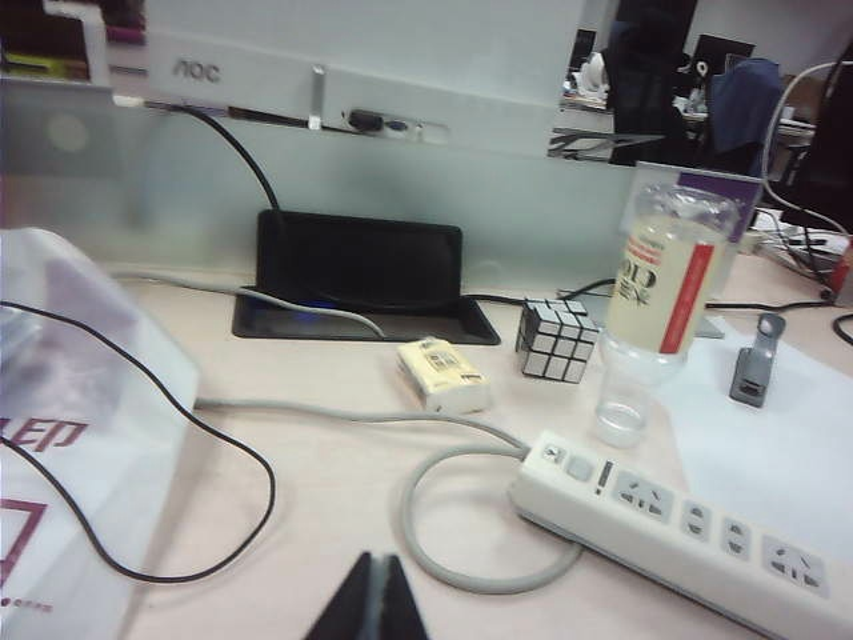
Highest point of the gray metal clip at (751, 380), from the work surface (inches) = 2.2
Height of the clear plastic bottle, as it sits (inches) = 7.9
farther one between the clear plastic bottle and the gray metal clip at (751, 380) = gray metal clip
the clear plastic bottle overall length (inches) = 8.0
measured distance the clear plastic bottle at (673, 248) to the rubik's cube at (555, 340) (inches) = 6.7
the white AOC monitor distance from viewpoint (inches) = 30.3
